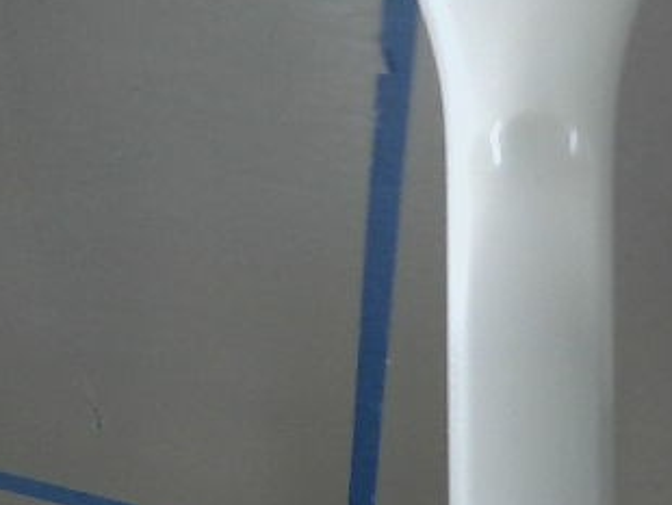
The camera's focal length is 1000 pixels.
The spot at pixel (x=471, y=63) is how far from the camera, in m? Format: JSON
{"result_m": 0.135}
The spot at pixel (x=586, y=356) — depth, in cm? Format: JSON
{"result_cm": 13.3}
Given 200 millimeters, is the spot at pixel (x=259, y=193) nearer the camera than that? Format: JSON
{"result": false}
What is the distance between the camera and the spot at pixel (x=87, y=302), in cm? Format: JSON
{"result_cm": 35.1}
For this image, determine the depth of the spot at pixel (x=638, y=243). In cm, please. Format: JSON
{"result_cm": 27.2}
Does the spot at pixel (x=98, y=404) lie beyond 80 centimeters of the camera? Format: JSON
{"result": false}
